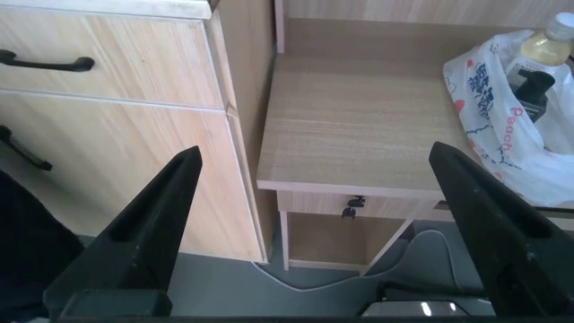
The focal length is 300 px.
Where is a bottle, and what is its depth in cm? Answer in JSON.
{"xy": [544, 52], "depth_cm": 43.0}
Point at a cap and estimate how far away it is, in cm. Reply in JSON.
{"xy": [559, 32], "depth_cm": 41.2}
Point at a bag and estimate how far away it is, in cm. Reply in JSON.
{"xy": [508, 142], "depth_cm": 41.6}
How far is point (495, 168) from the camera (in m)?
0.445
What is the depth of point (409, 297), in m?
1.003
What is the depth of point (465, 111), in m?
0.503
